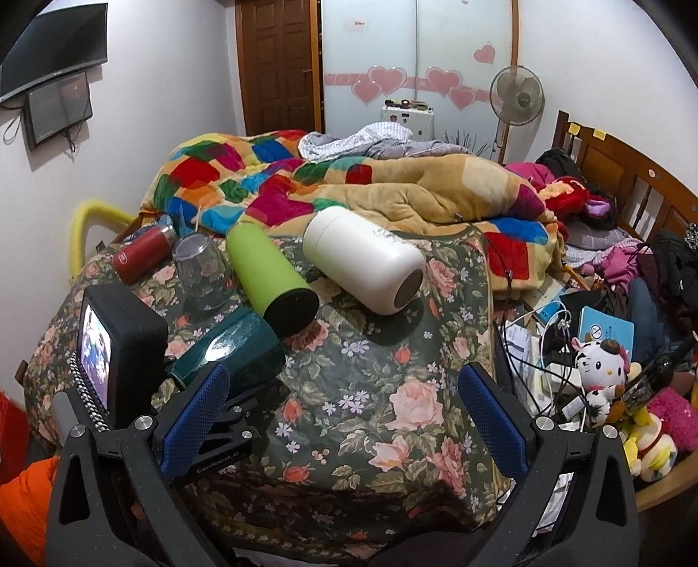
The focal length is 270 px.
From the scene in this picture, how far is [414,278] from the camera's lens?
27.8 cm

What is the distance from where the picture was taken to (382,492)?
18.6cm

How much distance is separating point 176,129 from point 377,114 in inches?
61.79

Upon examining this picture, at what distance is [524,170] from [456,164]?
2.550 feet

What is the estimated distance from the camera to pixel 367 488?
187mm

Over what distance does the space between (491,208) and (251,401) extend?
66.8 centimetres

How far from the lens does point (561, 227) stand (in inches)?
25.91

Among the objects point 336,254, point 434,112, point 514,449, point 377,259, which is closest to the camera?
point 514,449

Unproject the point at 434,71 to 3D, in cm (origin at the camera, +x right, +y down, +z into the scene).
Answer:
(65.9, -160.1, 153.0)

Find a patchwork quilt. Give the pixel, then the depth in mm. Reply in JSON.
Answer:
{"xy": [270, 182], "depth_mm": 707}

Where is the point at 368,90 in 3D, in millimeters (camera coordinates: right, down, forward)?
(162, -1475, 1715)

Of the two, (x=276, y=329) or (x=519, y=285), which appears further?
(x=519, y=285)

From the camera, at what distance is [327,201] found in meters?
0.697

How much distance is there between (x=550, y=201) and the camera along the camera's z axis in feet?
2.381

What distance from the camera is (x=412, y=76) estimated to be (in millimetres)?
1590

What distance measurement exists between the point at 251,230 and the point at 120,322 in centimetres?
26.4

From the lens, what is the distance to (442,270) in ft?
1.332

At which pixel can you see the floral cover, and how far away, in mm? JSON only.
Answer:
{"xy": [376, 394], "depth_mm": 248}

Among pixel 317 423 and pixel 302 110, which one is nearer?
pixel 317 423
